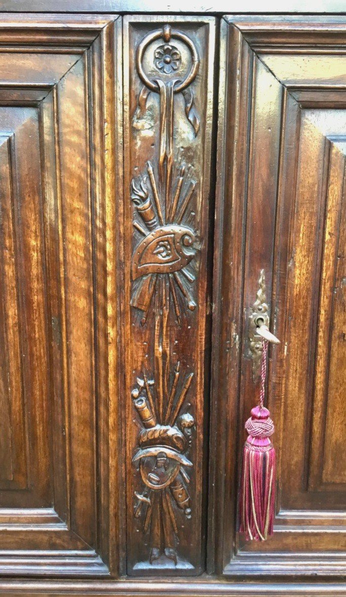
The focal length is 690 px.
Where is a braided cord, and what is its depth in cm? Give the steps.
Pixel: (263, 372)
Opposite edges: (261, 408), (263, 338)
Size in pixels = sqrt((263 - 261)^2 + (408 - 338)^2) = 70 px
Physical size ≈ 7.0 cm
Depth = focal length * physical size / size in pixels = 690 * 7.0 / 70 = 69.0 cm
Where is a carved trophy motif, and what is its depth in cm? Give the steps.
Pixel: (163, 292)
Opposite edges: (159, 564), (168, 25)
Size in pixels = sqrt((168 - 159)^2 + (564 - 25)^2) = 539 px
Physical size ≈ 53.3 cm
Depth = focal length * physical size / size in pixels = 690 * 53.3 / 539 = 68.2 cm
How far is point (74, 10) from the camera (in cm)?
63.5
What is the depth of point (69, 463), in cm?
71.5
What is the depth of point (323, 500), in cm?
72.3
